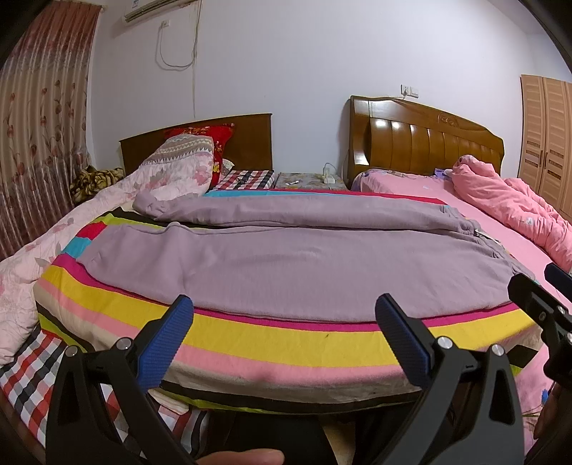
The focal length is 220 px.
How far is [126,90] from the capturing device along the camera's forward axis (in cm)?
134.6

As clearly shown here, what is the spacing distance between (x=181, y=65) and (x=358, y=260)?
6.658 feet

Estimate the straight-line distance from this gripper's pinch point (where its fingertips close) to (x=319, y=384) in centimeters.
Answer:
9.2

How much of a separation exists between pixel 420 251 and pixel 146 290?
394mm

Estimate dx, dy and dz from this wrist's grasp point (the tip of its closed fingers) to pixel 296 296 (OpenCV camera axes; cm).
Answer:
(1.3, 3.1, 10.0)

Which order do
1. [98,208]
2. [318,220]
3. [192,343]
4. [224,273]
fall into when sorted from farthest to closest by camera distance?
[98,208], [318,220], [224,273], [192,343]

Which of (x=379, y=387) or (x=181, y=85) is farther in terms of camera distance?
(x=181, y=85)

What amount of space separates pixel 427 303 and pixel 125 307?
13.82 inches

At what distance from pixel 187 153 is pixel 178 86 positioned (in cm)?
78.9

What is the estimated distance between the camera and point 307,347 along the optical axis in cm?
17.6

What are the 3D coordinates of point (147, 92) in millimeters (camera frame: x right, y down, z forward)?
(-1241, -1285, 1390)

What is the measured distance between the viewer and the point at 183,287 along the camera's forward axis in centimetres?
23.8

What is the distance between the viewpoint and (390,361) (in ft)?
0.502

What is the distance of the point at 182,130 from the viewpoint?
147.8 centimetres

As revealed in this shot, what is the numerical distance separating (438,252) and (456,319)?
143 mm

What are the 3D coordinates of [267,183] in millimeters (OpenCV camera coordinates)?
(-112, -333, 1400)

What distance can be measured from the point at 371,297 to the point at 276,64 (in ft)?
5.771

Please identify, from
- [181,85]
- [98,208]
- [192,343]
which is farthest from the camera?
[181,85]

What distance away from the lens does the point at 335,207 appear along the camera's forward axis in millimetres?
424

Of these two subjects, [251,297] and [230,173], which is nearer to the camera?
[251,297]

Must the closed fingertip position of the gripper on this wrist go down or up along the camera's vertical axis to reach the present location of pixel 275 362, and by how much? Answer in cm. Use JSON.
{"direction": "down", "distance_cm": 7.1}

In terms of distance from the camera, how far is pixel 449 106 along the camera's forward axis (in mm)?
1299

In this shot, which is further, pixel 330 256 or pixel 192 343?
pixel 330 256

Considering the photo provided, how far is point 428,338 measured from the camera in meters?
0.064

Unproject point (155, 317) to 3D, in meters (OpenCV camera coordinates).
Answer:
(-0.140, 0.088, 0.196)

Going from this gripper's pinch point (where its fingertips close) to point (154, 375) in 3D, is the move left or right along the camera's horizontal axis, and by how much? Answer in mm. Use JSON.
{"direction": "left", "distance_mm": 49}

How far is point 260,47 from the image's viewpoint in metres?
1.243
